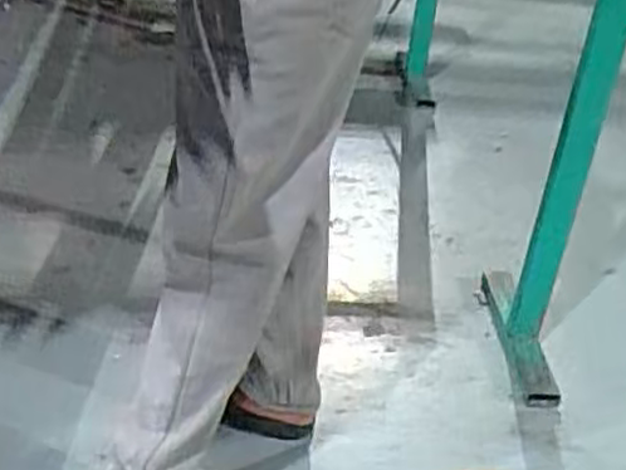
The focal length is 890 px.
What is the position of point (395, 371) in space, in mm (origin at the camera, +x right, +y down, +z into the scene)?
(152, 252, 1626)

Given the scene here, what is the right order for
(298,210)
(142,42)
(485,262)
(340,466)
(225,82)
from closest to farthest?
(225,82) < (298,210) < (340,466) < (485,262) < (142,42)

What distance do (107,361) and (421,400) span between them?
1.829 feet

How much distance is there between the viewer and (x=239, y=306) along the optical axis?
1089 mm

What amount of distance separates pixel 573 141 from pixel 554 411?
0.47 m

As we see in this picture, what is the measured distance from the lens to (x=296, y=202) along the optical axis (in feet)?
3.85

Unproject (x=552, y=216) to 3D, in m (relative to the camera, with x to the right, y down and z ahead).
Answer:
(0.421, -0.031, 1.566)

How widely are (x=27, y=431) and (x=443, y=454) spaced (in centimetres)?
69.3

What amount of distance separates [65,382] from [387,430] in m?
0.56

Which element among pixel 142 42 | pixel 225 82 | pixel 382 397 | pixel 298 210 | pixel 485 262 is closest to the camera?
pixel 225 82

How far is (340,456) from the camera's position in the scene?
142.1cm

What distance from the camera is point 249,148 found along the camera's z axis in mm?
1051

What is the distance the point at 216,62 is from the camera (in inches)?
38.59

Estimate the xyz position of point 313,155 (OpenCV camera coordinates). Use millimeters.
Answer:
(1, -96, 1105)

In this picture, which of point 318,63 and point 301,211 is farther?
point 301,211

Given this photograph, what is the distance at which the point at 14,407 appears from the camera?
1496mm

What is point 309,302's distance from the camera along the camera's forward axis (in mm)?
1307

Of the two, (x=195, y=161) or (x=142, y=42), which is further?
(x=142, y=42)

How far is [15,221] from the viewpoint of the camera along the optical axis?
6.302 feet

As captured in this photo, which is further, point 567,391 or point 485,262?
point 485,262

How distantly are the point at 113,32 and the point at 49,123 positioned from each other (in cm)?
39.8

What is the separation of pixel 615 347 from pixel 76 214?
116.0 cm

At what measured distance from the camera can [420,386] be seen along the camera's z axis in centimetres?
160.1
